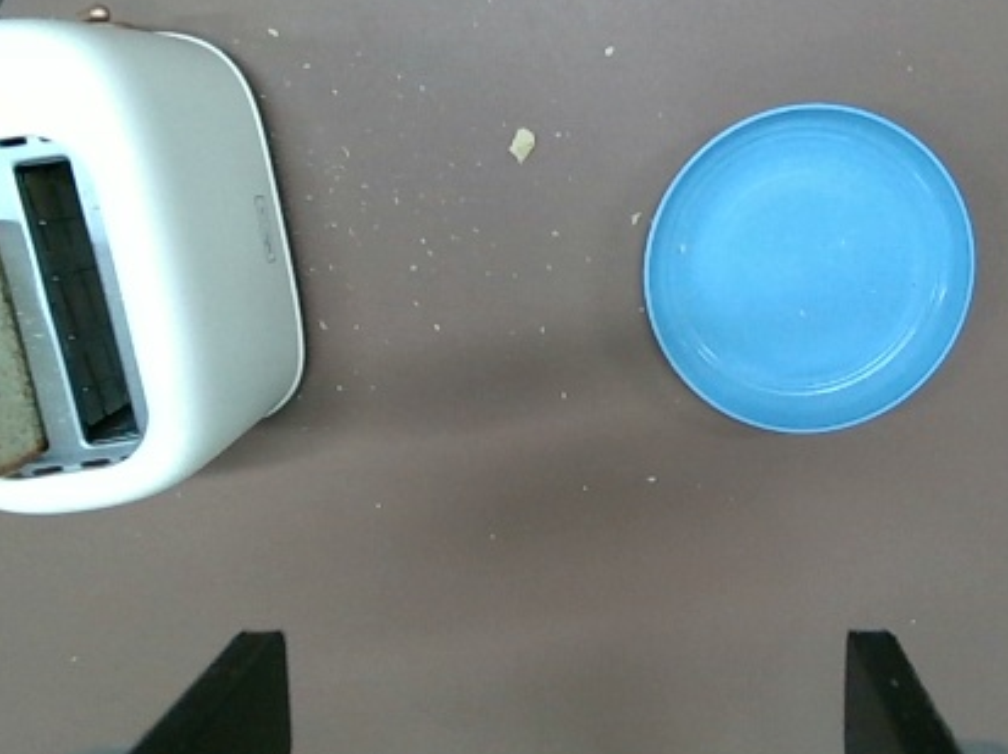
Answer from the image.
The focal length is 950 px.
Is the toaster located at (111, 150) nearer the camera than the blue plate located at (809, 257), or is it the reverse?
Between the toaster located at (111, 150) and the blue plate located at (809, 257), the one more in the foreground is the toaster.
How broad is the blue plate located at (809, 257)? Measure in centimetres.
The width of the blue plate located at (809, 257) is 19.8 cm.
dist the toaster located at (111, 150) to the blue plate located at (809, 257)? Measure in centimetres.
The segment joining the toaster located at (111, 150) and the blue plate located at (809, 257) has a length of 37.8 cm.
